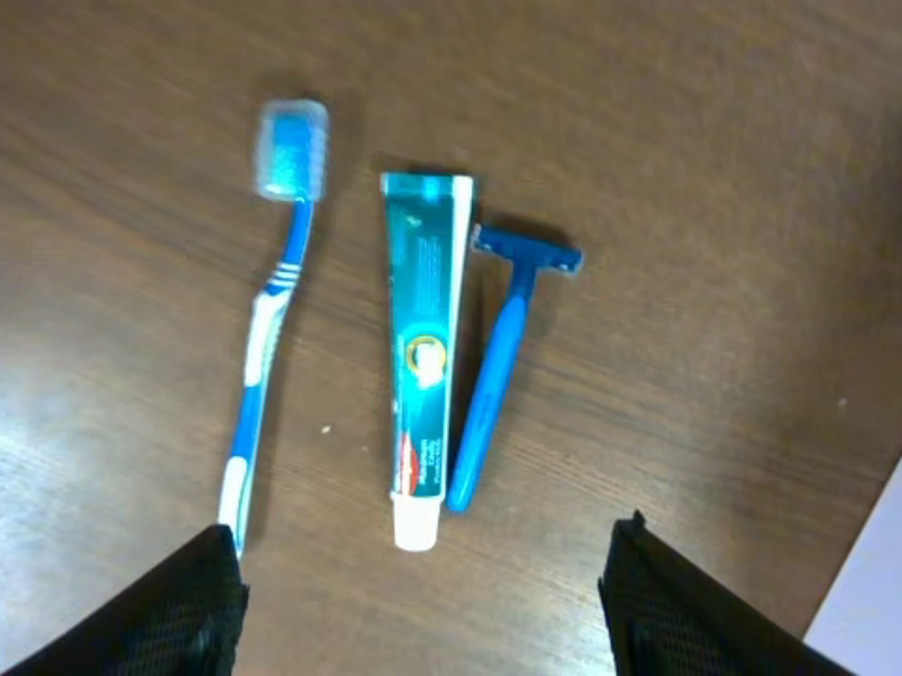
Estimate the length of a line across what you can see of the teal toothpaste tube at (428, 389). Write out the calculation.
Real size: about 14.6 cm
Edges: (428, 175), (428, 549)
Size in pixels = 549 - 175 = 374 px
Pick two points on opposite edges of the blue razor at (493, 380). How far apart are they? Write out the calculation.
Real size: about 11.1 cm
Edges: (460, 510), (530, 240)
Size in pixels = sqrt((530 - 460)^2 + (510 - 240)^2) = 279 px
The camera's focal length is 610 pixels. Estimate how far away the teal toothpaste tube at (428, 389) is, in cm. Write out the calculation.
Distance from the camera = focal length * real size / size in pixels = 610 * 14.6 / 374 = 23.8 cm
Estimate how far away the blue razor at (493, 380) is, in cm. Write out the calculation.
Distance from the camera = focal length * real size / size in pixels = 610 * 11.1 / 279 = 24.3 cm
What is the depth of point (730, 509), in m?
0.255
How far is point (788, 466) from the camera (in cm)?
25.1
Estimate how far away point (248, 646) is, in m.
0.271
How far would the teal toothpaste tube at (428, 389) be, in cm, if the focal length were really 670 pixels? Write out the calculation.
Distance from the camera = focal length * real size / size in pixels = 670 * 14.6 / 374 = 26.2 cm
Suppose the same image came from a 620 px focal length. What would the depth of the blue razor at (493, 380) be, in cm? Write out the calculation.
Distance from the camera = focal length * real size / size in pixels = 620 * 11.1 / 279 = 24.7 cm
